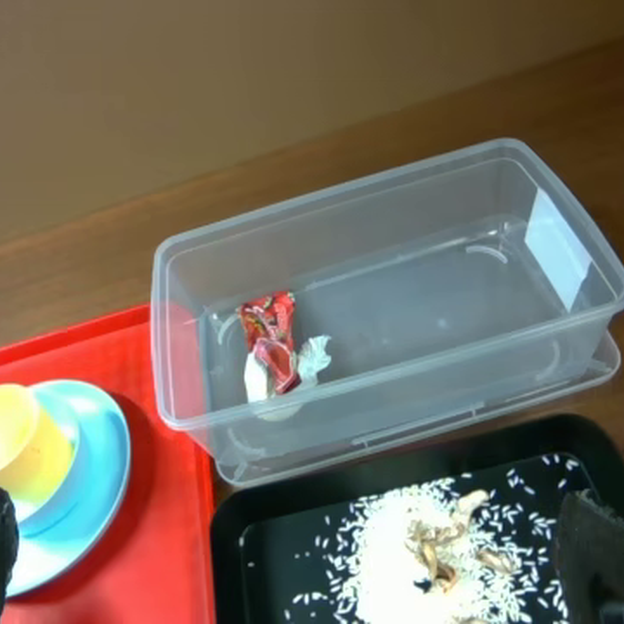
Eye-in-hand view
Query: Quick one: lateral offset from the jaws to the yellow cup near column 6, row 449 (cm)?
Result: Probably 19.9 centimeters left.
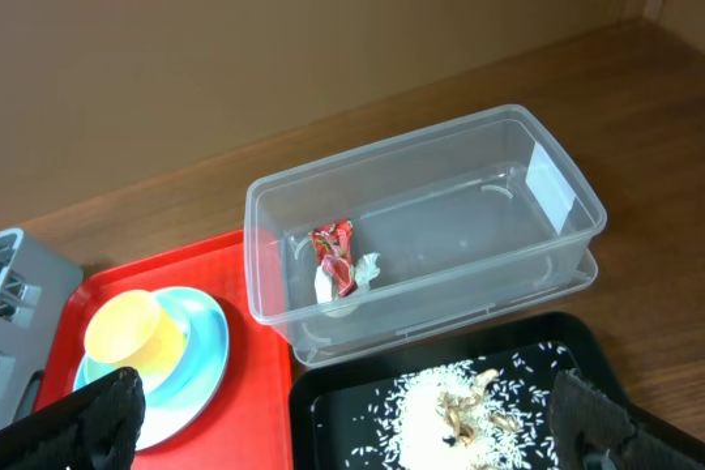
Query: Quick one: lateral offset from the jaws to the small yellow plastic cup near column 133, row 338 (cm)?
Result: Probably 20.2 centimeters left.
